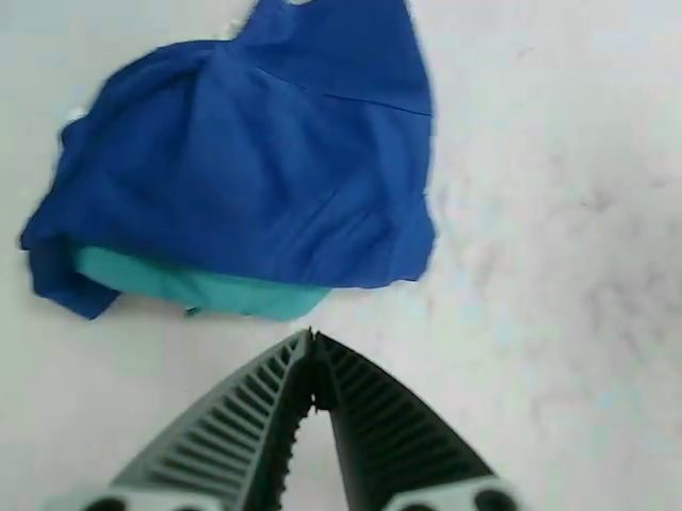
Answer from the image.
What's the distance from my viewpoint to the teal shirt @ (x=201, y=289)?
Around 28.1 cm.

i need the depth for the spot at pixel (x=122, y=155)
The spot at pixel (x=122, y=155) sits about 26.0 cm away.

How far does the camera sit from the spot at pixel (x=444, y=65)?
It's roughly 31.6 cm from the lens.

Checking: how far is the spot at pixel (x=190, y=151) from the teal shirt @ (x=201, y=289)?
Just about 7.8 cm.

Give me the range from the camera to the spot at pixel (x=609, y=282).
It's roughly 28.1 cm from the lens.

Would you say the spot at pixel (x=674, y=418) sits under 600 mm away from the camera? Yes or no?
yes

